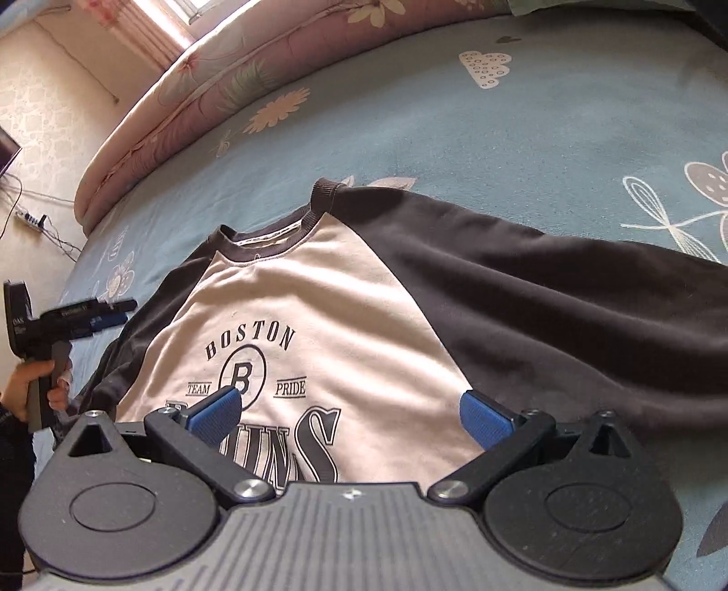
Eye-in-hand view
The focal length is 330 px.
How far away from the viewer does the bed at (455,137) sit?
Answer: Approx. 29.6 centimeters
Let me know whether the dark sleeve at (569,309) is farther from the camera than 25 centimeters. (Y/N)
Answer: N
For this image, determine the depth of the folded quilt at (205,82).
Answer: Approx. 62.7 centimeters
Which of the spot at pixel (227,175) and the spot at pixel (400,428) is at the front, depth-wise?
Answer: The spot at pixel (400,428)
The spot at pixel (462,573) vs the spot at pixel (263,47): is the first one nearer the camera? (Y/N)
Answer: Y
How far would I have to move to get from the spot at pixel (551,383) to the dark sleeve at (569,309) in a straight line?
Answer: Approx. 4.4 centimeters
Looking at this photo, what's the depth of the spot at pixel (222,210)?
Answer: Approx. 44.7 centimeters
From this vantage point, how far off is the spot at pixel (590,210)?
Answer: Approx. 20.0 centimeters
